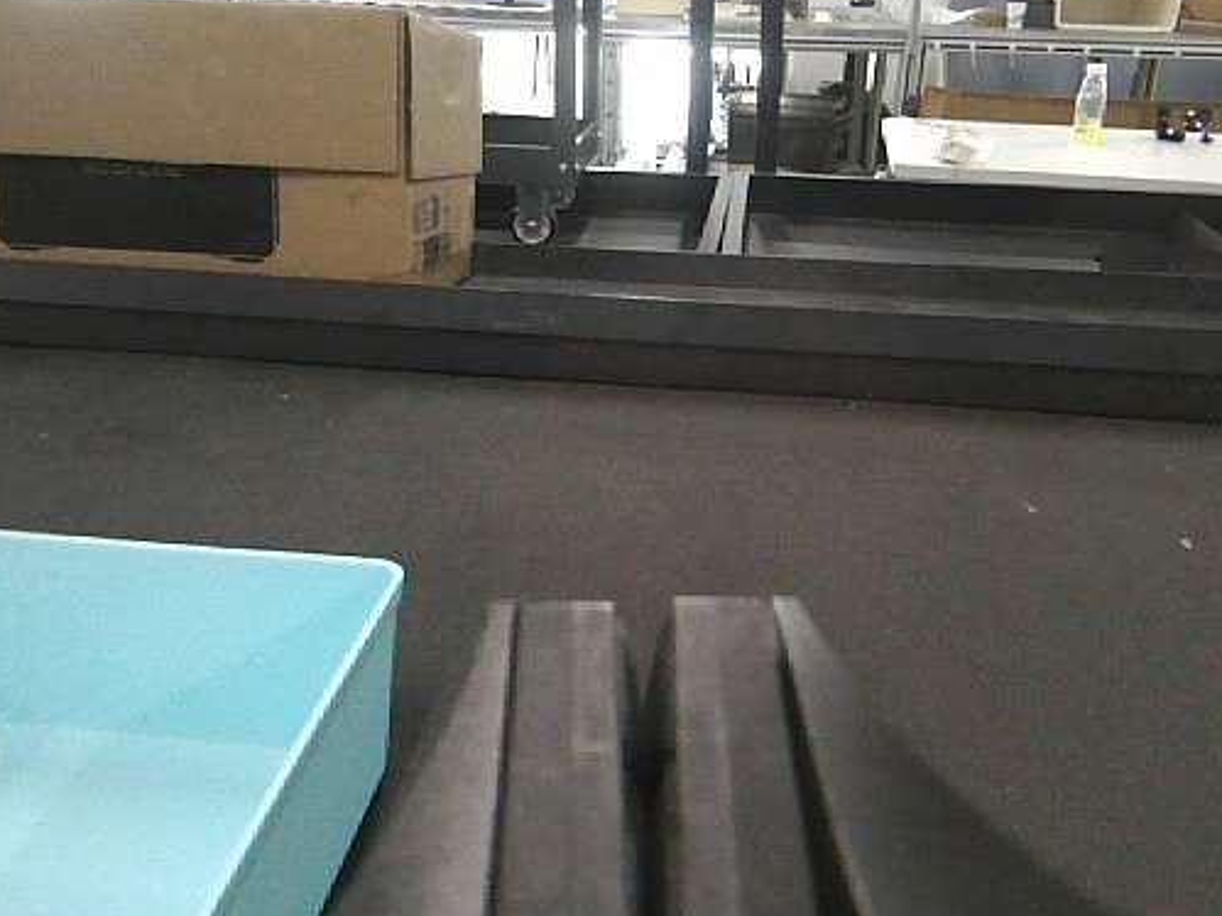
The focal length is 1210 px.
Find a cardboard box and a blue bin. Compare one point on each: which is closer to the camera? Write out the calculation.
Cardboard box: pixel (280, 138), depth ≈ 98.2 cm
Blue bin: pixel (123, 738), depth ≈ 56.9 cm
Depths: 56.9 < 98.2
Answer: blue bin
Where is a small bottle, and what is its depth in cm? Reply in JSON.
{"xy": [1090, 99], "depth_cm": 225.2}
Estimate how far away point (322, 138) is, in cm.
98.1
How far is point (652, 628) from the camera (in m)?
0.65
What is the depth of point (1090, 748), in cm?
57.9
